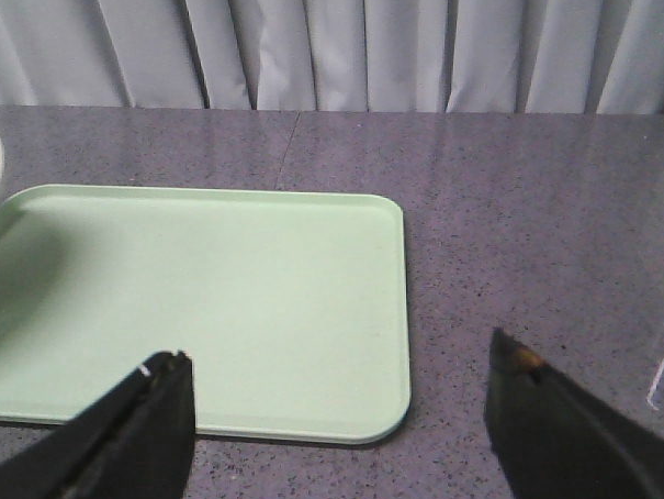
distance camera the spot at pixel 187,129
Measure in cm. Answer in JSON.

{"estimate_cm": 69.1}

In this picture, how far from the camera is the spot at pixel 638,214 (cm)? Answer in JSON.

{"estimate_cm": 50.9}

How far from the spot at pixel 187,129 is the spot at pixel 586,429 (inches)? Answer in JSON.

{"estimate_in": 26.6}

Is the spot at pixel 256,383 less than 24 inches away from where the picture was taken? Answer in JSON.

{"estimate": true}

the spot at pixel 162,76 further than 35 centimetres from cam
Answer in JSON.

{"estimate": true}

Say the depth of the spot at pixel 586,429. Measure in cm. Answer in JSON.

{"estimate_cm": 7.9}

